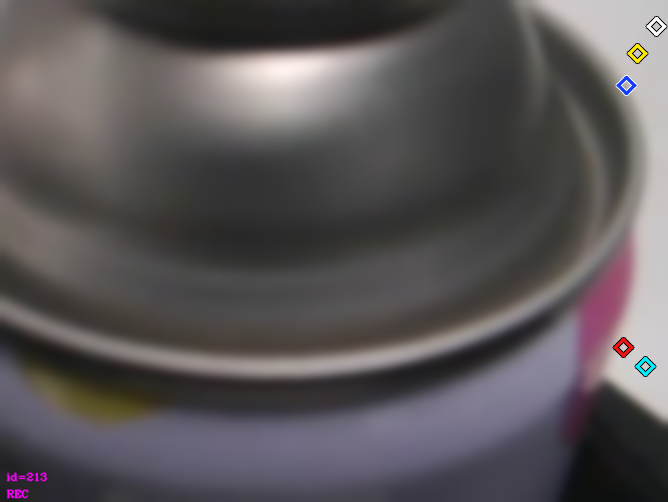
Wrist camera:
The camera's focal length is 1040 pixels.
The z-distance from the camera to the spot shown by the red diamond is 10 in.
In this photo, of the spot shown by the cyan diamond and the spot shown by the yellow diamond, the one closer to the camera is the spot shown by the cyan diamond.
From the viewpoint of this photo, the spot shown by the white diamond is 12 in away.
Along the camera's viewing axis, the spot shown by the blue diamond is 12 in out.
